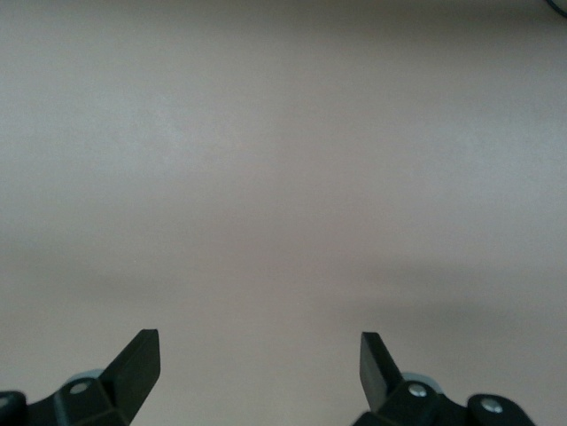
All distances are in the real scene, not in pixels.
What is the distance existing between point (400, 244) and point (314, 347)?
0.728 ft

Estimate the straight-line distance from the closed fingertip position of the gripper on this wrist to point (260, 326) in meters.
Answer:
0.430

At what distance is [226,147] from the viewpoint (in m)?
0.549

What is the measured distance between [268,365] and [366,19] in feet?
1.900

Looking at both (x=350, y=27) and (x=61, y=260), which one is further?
(x=61, y=260)

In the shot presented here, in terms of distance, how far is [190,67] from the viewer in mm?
539

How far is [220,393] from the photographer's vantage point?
0.587 metres

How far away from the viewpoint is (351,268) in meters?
0.560

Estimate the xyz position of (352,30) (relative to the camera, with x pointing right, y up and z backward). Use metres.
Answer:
(0.103, 0.284, -0.527)

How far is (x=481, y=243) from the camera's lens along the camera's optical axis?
55.0 cm

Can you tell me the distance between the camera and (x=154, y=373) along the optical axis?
14.6cm

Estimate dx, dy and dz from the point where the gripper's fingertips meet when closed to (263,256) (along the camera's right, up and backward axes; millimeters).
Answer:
(-26, -8, -399)

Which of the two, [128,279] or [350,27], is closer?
[350,27]

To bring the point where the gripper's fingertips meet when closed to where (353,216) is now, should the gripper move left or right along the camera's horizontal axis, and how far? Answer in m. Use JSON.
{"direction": "right", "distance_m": 0.120}

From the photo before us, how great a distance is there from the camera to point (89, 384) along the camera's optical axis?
10.9cm

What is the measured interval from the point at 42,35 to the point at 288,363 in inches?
26.20

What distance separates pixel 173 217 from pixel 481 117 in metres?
0.516

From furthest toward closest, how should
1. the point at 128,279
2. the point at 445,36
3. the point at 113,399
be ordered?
the point at 128,279, the point at 445,36, the point at 113,399

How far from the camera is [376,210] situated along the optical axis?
0.550m

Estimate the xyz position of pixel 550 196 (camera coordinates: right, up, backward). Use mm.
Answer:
(421, 28, -539)

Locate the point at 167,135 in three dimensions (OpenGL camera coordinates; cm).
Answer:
(-19.0, 12.7, -55.0)

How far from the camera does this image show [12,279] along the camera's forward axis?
579mm

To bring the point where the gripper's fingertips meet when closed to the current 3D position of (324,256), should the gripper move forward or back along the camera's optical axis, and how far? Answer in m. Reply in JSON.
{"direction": "forward", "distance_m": 0.396}

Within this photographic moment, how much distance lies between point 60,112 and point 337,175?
461 mm

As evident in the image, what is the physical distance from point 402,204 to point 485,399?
0.473 metres

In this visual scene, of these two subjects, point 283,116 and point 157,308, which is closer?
point 283,116

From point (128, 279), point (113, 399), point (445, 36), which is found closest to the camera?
point (113, 399)
